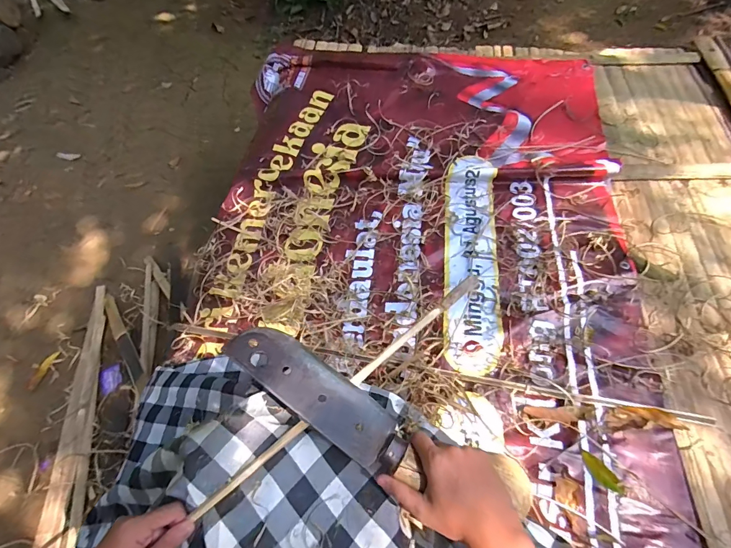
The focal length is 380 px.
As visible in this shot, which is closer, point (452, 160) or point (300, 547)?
point (300, 547)

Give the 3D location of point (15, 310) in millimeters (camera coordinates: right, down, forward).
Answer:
(-1220, 127, 1338)

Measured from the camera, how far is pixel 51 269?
1402 millimetres

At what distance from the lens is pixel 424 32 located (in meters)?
2.031

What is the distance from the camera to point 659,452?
1.818 feet

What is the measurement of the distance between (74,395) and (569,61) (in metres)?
1.708

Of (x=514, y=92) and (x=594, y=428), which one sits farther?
(x=514, y=92)

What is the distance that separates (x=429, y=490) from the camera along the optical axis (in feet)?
1.258

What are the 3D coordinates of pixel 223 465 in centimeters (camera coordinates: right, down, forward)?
(-15.7, 21.1, 42.2)

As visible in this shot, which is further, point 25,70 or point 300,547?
point 25,70

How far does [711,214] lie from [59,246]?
1958mm

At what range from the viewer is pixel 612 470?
544 millimetres

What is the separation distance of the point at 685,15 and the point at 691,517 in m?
2.518

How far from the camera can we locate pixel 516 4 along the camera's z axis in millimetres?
2177

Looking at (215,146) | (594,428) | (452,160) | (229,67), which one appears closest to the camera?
(594,428)

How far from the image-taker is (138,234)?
1418 millimetres

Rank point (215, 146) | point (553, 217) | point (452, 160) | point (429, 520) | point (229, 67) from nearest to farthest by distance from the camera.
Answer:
point (429, 520), point (553, 217), point (452, 160), point (215, 146), point (229, 67)

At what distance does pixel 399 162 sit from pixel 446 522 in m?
0.689

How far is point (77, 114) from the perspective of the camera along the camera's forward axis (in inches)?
70.60

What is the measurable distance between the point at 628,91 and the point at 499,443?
96.8 centimetres

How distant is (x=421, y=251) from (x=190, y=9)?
2.353 meters

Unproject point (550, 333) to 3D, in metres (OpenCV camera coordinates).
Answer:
(0.320, 0.104, 0.665)

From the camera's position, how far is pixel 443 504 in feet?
1.218
